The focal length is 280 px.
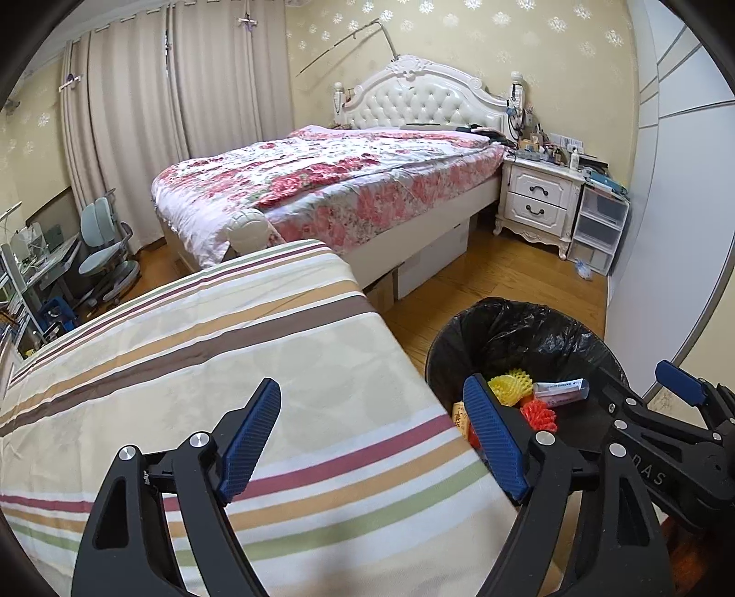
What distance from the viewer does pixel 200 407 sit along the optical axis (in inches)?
7.28

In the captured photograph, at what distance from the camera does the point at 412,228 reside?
3.379ft

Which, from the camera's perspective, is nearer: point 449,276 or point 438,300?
point 438,300

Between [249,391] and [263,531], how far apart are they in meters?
0.11

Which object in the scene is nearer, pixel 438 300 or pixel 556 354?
pixel 556 354

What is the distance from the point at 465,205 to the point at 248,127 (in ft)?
8.00

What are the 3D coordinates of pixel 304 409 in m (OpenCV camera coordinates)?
(-0.047, 0.071, 0.187)

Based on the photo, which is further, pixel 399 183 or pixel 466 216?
pixel 466 216

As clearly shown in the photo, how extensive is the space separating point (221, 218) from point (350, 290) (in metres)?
0.46

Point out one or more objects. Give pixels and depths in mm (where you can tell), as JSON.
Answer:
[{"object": "sachet", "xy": [561, 393], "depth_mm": 302}, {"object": "bin", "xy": [528, 322], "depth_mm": 354}, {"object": "red net", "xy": [540, 413]}, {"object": "yellow net", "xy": [510, 388]}, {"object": "striped cloth", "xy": [230, 368], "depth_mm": 217}]

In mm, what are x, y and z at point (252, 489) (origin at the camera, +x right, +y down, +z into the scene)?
(-74, 112, 138)

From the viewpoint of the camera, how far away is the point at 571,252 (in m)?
1.45

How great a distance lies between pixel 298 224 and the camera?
64.2 cm

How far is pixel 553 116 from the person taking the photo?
1.32 metres

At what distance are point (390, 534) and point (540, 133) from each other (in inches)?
86.76

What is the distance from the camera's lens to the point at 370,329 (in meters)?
0.25

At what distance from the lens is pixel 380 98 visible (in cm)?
203.9

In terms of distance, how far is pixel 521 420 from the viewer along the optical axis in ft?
0.27
